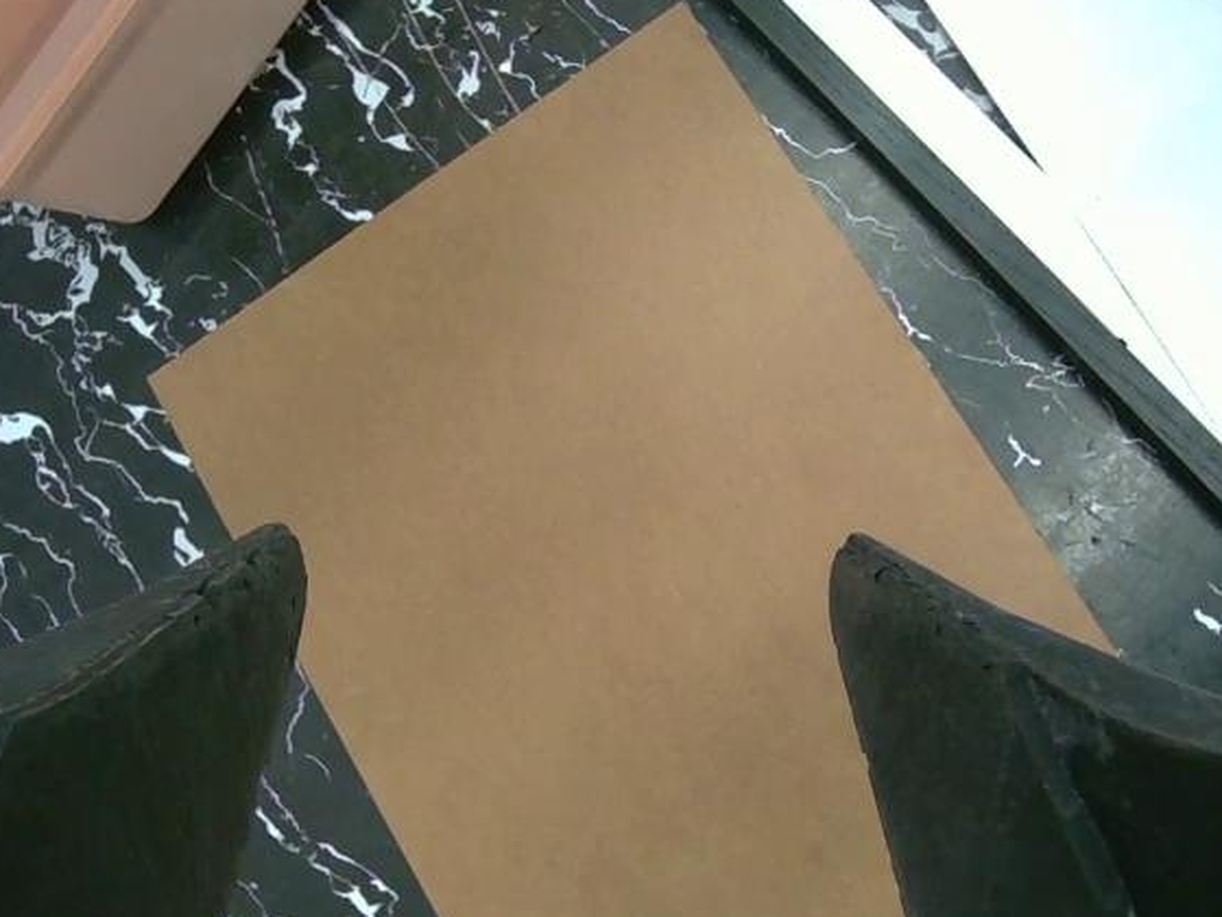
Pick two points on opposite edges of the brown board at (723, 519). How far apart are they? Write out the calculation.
True size ≈ 30.1 cm
Edges: (358, 763), (933, 379)
Size in the image = √((933 − 358)² + (763 − 379)²) = 691 px
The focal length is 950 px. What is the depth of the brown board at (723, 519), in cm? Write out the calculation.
Distance from the camera = focal length × true size / size in the image = 950 × 30.1 / 691 = 41.4 cm
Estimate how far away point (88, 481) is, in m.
0.459
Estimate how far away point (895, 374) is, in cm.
38.4
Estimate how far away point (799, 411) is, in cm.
39.1
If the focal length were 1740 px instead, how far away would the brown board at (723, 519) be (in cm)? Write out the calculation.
Distance from the camera = focal length × true size / size in the image = 1740 × 30.1 / 691 = 75.8 cm
